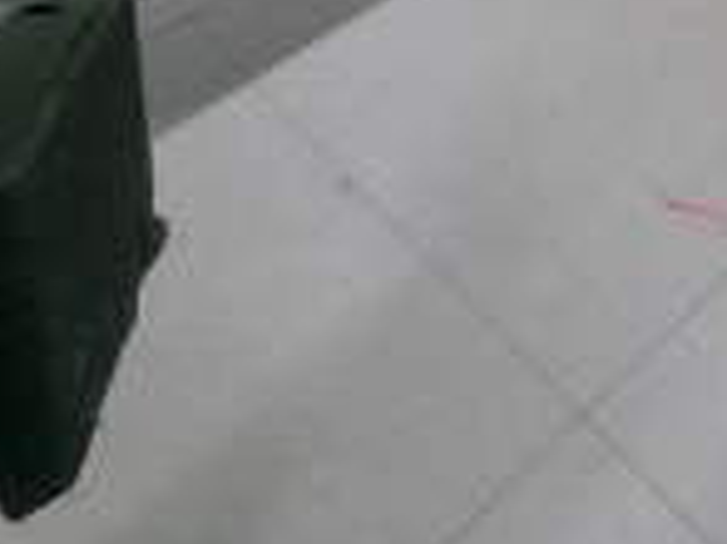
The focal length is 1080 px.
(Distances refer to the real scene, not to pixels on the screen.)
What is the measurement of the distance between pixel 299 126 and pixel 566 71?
49mm

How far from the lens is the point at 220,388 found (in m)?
0.15

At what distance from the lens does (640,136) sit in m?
0.18

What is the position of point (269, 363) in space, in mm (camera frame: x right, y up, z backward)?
(-13, -12, -154)

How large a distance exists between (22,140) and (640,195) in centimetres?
11.7

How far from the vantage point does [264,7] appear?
186mm

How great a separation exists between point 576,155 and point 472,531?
0.07 meters

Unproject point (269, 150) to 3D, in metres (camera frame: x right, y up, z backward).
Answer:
(-0.015, 0.020, -0.171)

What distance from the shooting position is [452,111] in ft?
0.58

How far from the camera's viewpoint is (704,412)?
0.16m

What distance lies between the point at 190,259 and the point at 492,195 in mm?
48

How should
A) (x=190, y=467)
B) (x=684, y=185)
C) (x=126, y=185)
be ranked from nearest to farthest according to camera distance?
(x=126, y=185) → (x=190, y=467) → (x=684, y=185)

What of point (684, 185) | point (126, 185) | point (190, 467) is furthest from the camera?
point (684, 185)

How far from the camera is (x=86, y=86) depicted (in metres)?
0.09

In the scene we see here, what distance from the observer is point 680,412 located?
0.511 ft

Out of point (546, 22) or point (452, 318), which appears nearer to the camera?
point (452, 318)

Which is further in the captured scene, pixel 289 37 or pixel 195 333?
pixel 289 37

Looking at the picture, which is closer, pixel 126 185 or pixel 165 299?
pixel 126 185

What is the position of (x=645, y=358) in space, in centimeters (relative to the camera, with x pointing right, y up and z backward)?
(4.2, -1.3, -16.0)

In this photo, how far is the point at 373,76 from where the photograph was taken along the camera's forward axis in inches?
7.09

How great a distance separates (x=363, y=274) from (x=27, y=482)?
8.1 cm

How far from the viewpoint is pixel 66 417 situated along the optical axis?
87 millimetres
